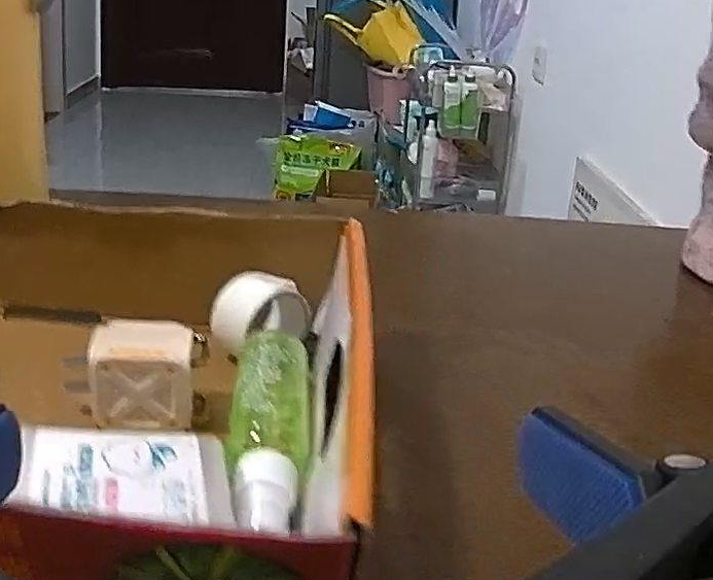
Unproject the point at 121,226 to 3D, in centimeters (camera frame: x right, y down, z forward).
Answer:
(-12.2, -3.3, 38.5)

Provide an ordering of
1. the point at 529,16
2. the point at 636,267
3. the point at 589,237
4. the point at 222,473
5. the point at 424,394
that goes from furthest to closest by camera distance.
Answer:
the point at 529,16 → the point at 589,237 → the point at 636,267 → the point at 424,394 → the point at 222,473

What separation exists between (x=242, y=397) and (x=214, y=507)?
0.08 meters

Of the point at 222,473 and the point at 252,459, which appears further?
the point at 252,459

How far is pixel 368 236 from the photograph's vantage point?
566mm

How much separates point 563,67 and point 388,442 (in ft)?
4.84

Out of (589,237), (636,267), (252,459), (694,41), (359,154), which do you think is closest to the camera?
(252,459)

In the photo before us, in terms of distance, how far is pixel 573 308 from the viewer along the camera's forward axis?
484mm

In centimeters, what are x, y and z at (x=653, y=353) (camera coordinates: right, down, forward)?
(17.7, 4.0, 43.2)

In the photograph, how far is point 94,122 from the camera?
3.94 meters

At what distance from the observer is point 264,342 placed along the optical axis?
1.133 feet

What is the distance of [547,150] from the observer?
1741mm

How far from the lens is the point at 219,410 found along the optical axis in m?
0.35

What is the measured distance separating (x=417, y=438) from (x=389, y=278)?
174mm

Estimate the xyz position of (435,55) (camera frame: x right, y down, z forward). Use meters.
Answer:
(0.251, -0.711, 2.264)

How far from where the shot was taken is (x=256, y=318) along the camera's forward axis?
35.7cm

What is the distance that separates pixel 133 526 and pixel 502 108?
76.29 inches

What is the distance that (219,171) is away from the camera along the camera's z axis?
10.887 ft

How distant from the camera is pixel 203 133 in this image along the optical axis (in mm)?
3872

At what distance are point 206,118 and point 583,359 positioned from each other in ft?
12.90

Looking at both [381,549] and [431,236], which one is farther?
[431,236]

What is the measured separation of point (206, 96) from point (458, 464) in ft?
15.16

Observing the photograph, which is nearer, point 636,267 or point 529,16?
point 636,267
